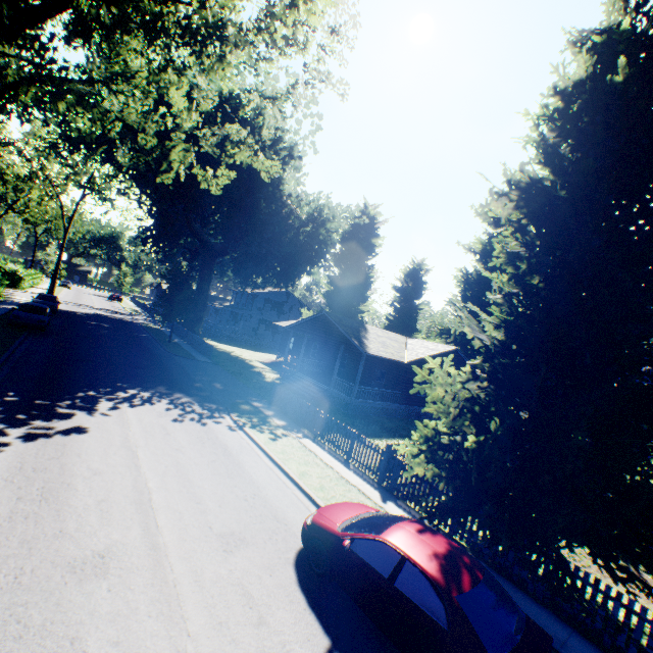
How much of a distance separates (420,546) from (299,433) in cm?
1000

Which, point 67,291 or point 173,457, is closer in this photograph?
point 173,457

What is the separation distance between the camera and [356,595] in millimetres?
6250

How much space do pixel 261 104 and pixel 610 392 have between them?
1464 inches

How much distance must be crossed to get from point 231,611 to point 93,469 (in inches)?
218

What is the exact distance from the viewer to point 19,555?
18.6 ft

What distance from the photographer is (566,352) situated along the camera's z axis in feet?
26.9

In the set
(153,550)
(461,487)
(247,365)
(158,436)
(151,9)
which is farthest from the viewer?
(247,365)

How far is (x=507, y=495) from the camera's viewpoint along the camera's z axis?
26.3 feet

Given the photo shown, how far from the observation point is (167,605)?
18.0ft

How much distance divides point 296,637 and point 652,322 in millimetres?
9781

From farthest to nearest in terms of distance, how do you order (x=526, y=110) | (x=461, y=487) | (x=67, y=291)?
(x=67, y=291), (x=526, y=110), (x=461, y=487)

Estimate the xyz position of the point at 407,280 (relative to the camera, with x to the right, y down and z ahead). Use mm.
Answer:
(10854, -6212, 43688)

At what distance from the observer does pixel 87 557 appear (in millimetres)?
5973

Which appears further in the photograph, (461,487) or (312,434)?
(312,434)

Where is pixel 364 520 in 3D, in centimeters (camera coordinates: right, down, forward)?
(86, 437, 734)

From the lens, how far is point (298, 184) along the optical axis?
34.2m

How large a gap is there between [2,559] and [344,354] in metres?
30.3

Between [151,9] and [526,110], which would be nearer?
[151,9]

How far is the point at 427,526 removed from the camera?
6930 millimetres

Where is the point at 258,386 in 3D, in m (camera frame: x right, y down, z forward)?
(-4.97, 4.38, 23.94)

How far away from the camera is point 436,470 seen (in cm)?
858

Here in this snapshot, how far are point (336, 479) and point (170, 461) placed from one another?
18.3 ft
